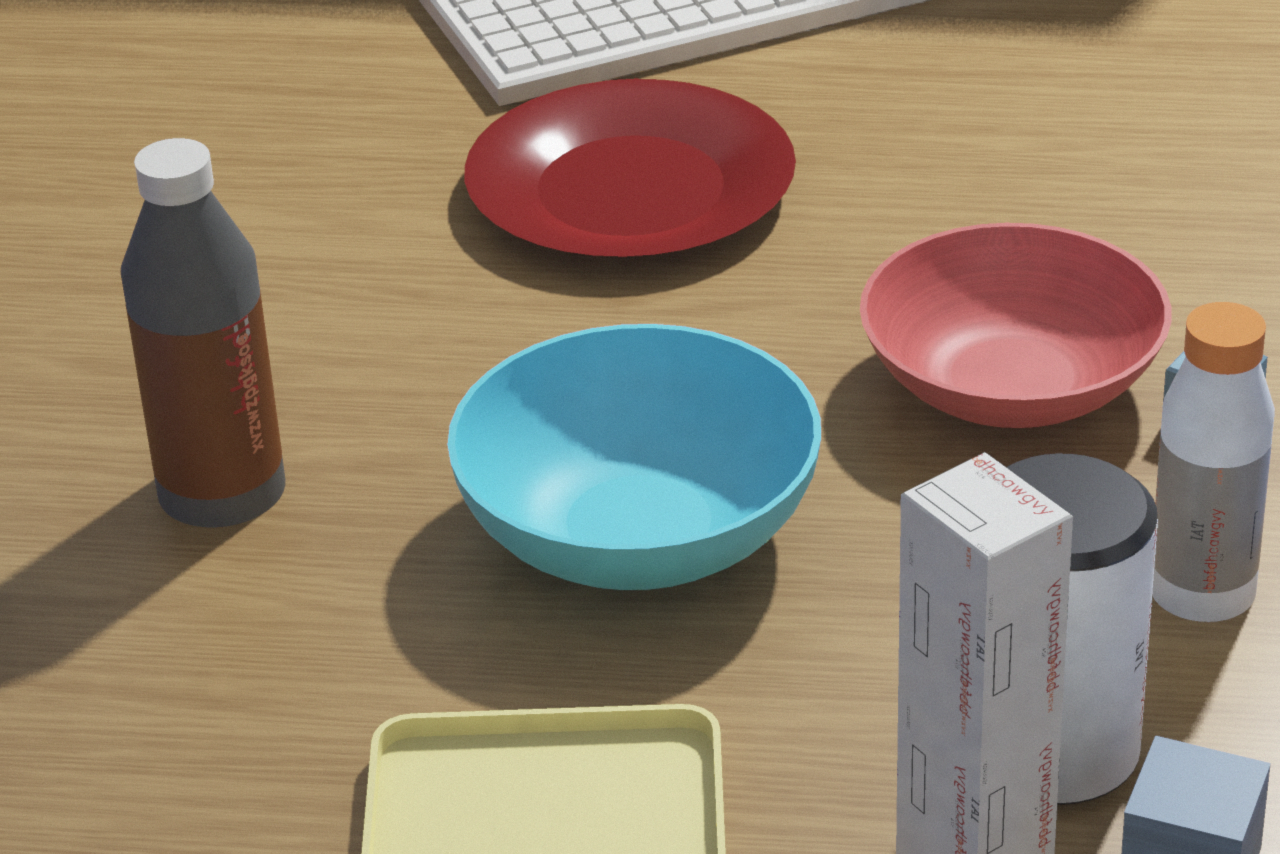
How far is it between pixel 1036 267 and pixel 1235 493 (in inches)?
9.10

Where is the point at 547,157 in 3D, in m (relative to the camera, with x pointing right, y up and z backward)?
(-0.046, 0.133, -1.558)

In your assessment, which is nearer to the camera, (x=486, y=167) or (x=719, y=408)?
(x=719, y=408)

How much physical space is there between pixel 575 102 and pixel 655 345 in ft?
0.845

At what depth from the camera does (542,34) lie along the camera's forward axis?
163.3cm

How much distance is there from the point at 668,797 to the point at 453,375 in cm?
29.7

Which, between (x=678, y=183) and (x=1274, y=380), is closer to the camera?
(x=1274, y=380)

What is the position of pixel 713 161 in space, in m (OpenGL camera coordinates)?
(0.036, 0.130, -1.552)

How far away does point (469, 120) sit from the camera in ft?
5.249

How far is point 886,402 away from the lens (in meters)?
1.395

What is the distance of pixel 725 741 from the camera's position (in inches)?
48.15

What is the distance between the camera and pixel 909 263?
4.659ft

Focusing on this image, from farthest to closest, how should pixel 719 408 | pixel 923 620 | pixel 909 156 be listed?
pixel 909 156 > pixel 719 408 > pixel 923 620

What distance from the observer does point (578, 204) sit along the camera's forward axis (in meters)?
1.526

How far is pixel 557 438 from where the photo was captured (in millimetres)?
1358

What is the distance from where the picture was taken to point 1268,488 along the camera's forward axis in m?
1.336

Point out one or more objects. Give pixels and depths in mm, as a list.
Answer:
- block [1196,802]: 1125 mm
- bottle [1214,467]: 1222 mm

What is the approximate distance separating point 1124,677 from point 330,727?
1.020ft
